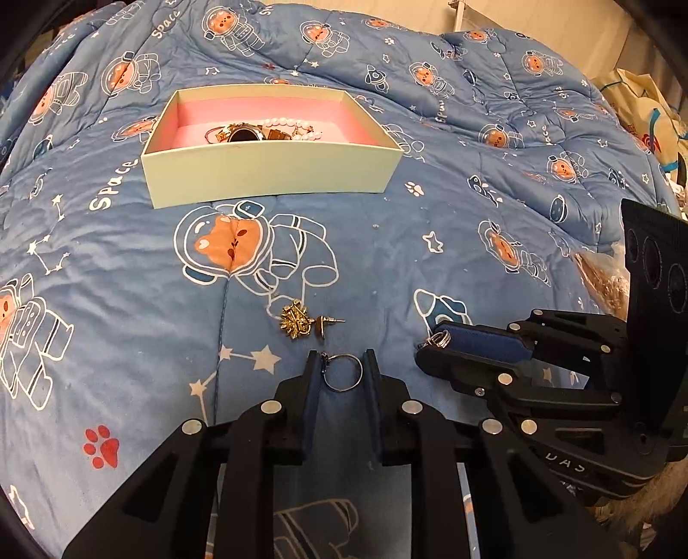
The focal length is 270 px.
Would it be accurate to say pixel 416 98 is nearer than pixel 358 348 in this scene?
No

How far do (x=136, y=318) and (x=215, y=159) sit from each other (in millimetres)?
110

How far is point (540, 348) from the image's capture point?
0.120 metres

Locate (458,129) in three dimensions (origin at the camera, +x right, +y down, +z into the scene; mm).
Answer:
(247, -344, 450)

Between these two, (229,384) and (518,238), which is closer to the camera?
(229,384)

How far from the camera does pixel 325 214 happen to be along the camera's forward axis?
7.42 inches

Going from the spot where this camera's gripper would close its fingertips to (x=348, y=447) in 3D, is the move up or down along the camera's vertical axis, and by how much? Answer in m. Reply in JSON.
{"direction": "down", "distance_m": 0.034}

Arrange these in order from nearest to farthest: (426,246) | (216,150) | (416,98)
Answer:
(216,150) → (426,246) → (416,98)

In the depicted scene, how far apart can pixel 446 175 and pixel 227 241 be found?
0.870 feet

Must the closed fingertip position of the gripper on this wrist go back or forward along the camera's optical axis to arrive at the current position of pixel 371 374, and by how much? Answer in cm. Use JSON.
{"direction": "back", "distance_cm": 2.9}

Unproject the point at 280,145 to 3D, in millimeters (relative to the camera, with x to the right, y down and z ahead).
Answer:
(-42, -96, 154)

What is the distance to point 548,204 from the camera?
0.322 meters

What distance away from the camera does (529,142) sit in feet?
1.334

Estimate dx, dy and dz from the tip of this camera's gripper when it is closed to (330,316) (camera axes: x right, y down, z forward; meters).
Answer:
(-0.006, -0.021, 0.010)

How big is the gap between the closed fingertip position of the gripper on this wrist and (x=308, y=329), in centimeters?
2.3

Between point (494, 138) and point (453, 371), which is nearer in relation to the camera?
point (453, 371)

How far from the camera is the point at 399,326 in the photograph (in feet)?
0.481

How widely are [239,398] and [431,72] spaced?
27.11 inches

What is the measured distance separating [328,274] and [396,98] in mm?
481

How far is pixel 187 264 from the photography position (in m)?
0.133

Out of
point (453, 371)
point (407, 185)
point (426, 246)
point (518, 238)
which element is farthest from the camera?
point (518, 238)

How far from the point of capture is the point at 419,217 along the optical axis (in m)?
0.217

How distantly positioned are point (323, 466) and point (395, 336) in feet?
0.258

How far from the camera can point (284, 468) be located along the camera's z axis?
0.088 m

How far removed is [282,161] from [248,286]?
93mm

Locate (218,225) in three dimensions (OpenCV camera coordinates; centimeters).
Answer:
(-8.2, -4.2, 15.7)

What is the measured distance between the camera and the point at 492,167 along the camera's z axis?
317 millimetres
